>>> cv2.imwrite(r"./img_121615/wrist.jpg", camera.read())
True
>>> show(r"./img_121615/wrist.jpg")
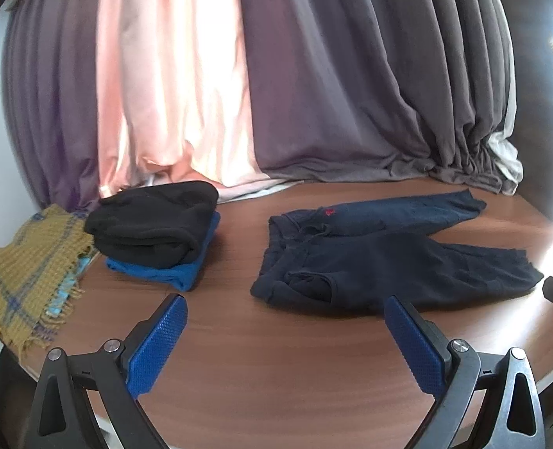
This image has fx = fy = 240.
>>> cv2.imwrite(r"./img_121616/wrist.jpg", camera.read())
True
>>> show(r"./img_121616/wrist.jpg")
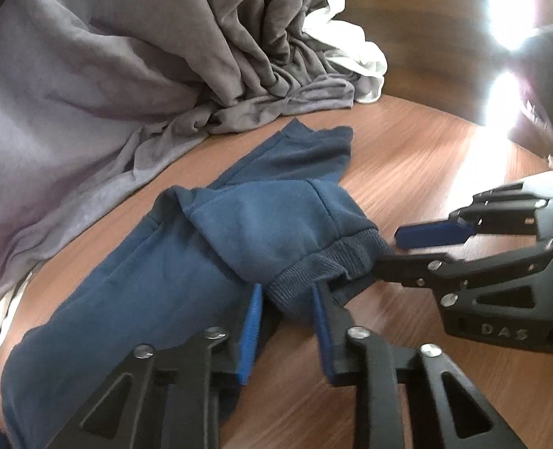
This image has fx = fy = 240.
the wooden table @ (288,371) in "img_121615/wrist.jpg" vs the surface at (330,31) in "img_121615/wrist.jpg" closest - The wooden table @ (288,371) in "img_121615/wrist.jpg"
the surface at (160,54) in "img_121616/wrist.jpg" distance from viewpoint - 0.216 metres
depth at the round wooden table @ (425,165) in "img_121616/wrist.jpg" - 0.233 metres
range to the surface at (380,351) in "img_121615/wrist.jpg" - 0.228 metres
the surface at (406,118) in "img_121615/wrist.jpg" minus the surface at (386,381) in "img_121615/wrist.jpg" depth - 0.296 metres
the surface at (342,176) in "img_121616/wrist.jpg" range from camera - 0.232 metres
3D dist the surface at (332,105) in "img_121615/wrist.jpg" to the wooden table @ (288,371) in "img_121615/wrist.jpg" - 0.516 metres
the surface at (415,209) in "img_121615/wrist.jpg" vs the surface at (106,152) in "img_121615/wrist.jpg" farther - The surface at (106,152) in "img_121615/wrist.jpg"
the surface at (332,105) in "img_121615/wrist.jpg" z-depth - 0.487 metres
